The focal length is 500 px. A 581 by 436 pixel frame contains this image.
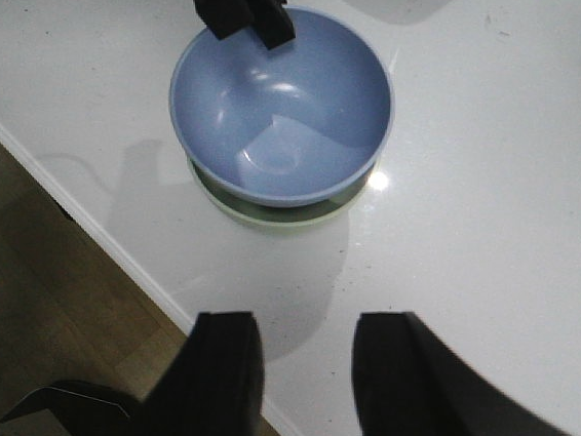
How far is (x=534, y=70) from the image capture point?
469 mm

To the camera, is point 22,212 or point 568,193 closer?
point 568,193

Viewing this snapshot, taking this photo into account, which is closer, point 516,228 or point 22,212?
point 516,228

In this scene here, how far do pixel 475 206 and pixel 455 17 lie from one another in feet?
0.691

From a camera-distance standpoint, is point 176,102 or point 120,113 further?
point 120,113

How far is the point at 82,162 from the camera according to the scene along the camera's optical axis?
40.1cm

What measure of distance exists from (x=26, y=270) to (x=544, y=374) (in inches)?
39.80

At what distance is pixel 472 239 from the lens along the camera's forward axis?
0.386 m

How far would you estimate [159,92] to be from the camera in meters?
0.435

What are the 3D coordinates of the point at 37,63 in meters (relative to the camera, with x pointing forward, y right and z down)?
(0.443, -0.219, -0.134)

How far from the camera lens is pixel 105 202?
386 millimetres

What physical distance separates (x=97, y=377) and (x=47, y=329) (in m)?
0.141

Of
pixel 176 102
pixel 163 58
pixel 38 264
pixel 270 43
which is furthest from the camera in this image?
pixel 38 264

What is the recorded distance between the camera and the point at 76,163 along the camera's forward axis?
1.314ft

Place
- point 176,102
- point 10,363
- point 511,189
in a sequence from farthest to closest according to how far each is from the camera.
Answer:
point 10,363 > point 511,189 > point 176,102

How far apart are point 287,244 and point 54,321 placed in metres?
0.808

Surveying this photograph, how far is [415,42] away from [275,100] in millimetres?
179

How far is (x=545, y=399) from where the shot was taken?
0.336 meters

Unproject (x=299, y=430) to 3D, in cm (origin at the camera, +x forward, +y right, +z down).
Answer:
(32.1, 0.6, 13.4)

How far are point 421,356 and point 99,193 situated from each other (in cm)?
34.4

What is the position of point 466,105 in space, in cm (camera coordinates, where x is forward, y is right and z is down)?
(44.6, 15.5, -10.0)

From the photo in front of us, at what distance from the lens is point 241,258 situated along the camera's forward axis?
371 millimetres

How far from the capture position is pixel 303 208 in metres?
0.325
